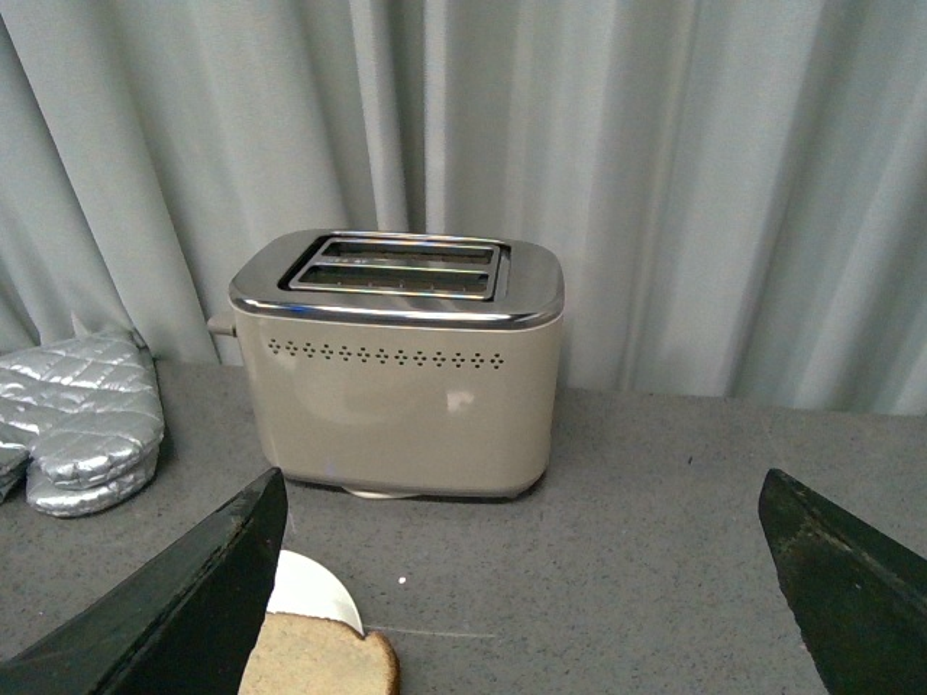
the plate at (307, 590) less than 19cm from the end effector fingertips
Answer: Nope.
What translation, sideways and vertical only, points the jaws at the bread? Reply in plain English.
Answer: Needs 10.5cm left and 26.3cm down to point at the bread.
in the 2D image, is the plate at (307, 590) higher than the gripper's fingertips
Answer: Nope.
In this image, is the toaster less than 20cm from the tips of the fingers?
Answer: Nope.
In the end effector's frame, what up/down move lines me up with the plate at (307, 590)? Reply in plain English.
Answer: The gripper's vertical error to the plate at (307, 590), expressed in its own frame, is 27.1cm down.
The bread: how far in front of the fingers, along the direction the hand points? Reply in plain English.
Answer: The bread is 13.4cm ahead.
